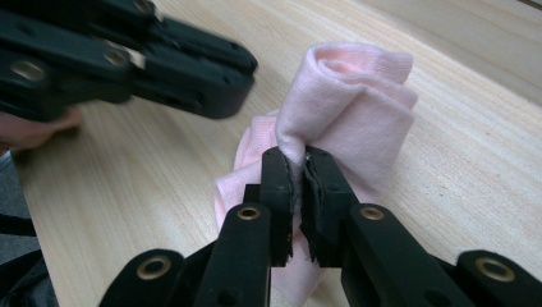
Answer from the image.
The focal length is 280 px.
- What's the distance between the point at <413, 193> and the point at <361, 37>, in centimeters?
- 8.5 centimetres
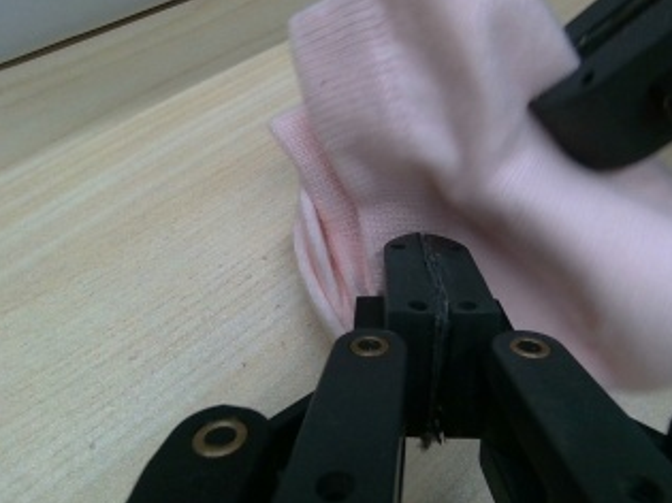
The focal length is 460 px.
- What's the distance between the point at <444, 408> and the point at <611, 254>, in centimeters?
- 4.4 centimetres
